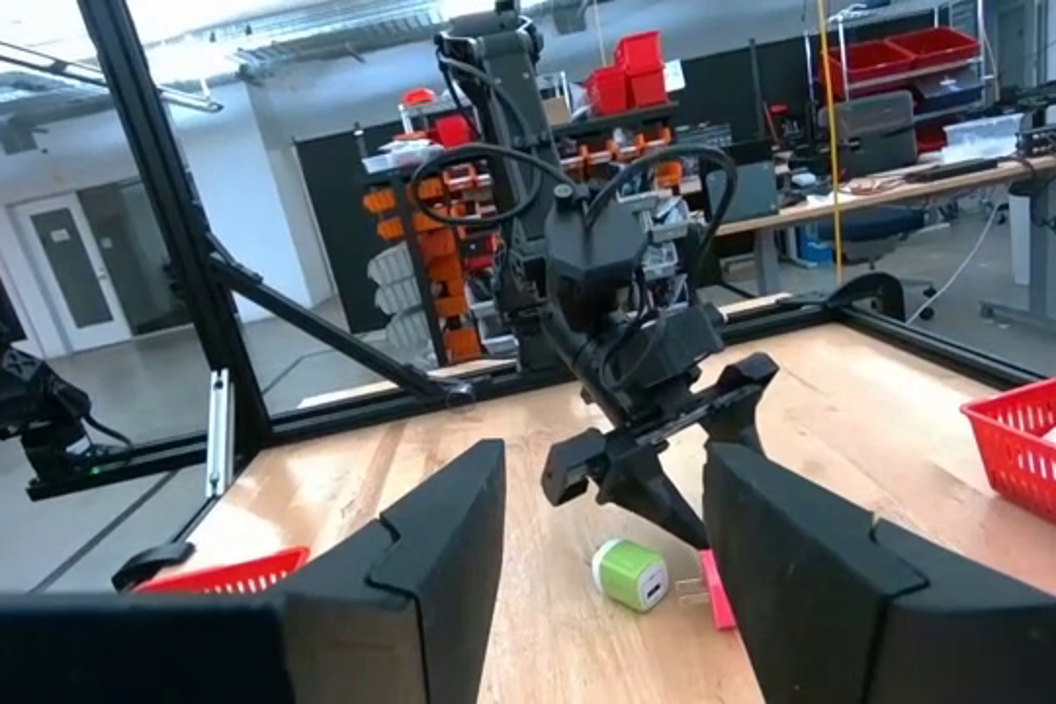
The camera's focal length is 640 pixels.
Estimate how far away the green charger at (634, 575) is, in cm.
36.0
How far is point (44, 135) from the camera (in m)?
4.079
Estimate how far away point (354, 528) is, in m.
0.513
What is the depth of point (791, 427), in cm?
52.7
